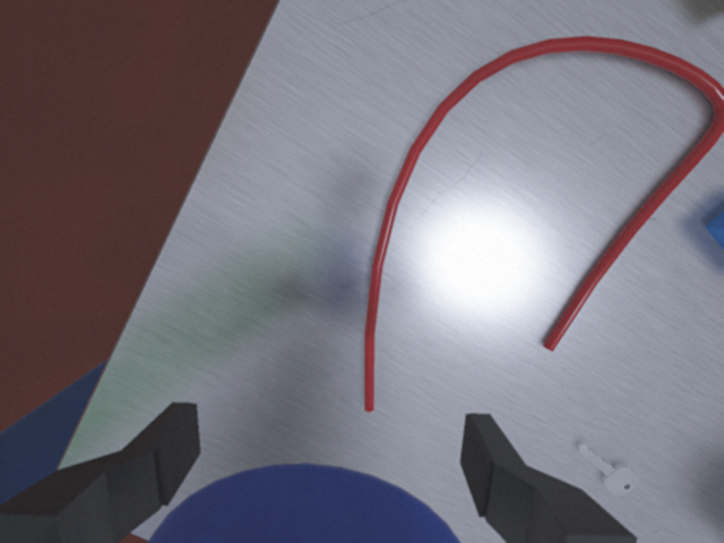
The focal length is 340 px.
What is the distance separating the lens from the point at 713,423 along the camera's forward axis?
216 mm

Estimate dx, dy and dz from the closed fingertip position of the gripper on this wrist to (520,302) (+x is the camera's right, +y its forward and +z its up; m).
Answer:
(0.101, 0.077, 0.038)

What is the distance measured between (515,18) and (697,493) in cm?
31.5

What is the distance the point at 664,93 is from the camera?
6.65 inches

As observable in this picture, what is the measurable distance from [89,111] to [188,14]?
0.997ft

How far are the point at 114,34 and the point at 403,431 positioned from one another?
0.957 meters

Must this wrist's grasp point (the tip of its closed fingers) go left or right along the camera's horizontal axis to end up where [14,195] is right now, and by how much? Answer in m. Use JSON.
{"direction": "left", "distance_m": 0.799}

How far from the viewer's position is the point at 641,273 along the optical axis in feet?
0.627

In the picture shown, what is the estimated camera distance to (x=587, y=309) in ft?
0.642

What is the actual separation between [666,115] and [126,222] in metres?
0.962

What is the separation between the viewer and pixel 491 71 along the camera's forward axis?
160 mm

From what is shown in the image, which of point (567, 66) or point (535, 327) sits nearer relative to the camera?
point (567, 66)

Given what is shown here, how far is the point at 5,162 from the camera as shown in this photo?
0.777 metres

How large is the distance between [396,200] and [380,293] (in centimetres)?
5.2

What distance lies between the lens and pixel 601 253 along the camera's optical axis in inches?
7.40

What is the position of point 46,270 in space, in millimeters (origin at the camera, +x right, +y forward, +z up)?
(-774, 839, 1)

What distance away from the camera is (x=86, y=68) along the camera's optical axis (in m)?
0.735

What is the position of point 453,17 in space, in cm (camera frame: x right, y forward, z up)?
(4.3, 16.0, 11.9)

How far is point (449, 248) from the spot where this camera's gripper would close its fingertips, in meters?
0.113

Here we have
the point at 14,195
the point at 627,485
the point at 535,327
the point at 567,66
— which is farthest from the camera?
the point at 14,195

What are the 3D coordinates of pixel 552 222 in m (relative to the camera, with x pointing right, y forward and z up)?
(0.102, 0.183, 0.026)

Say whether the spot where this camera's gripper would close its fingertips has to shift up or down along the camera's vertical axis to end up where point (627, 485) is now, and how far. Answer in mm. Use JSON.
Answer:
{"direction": "down", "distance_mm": 85}

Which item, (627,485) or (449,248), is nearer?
(449,248)

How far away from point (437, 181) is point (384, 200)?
2.9cm

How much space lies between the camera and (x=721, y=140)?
0.573 ft

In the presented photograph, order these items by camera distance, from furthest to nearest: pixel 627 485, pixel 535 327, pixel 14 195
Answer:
pixel 14 195 → pixel 627 485 → pixel 535 327

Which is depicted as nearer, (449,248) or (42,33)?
(449,248)
